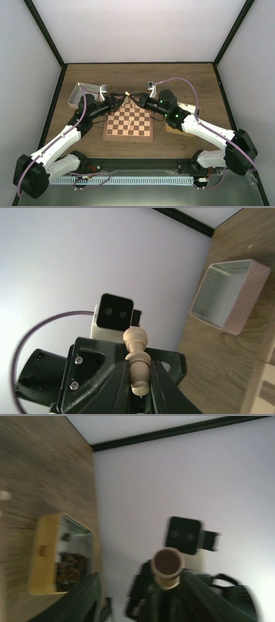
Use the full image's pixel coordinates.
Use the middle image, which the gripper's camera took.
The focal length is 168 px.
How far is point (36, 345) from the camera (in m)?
0.599
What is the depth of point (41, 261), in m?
0.604
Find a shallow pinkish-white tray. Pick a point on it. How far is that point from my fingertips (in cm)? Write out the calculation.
Where the fingertips would meet: at (139, 371), depth ≈ 9.5 cm
Shallow pinkish-white tray: at (254, 290), depth ≈ 37.3 cm
Forward = object depth − fingertip depth = 37.3 − 9.5 = 27.8 cm
Right of the fingertips ≈ 26.2 cm
Down from the fingertips ≈ -8.1 cm
Total distance = √(forward² + right² + down²) = √(27.8² + 26.2² + (-8.1)²) = 39.0 cm
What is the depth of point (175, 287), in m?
0.716
